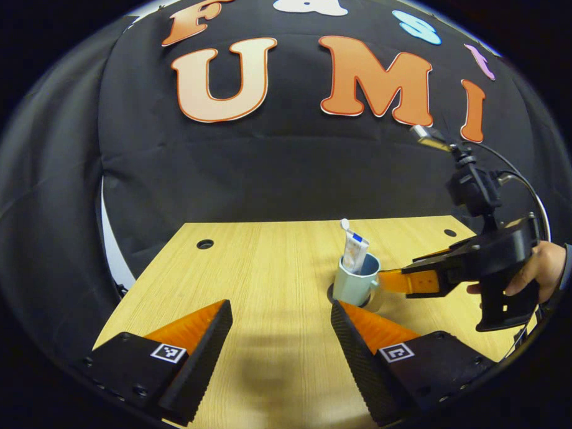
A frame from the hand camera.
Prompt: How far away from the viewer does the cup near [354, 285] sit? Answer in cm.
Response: Depth: 31.9 centimeters.

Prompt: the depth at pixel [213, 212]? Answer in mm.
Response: 702 millimeters, roughly.

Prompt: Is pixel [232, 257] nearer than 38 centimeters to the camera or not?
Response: no

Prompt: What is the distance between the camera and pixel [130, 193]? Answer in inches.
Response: Depth: 22.2 inches.

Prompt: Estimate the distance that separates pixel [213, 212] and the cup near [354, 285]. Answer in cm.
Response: That's roughly 56.7 centimeters.

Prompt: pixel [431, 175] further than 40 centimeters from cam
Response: yes

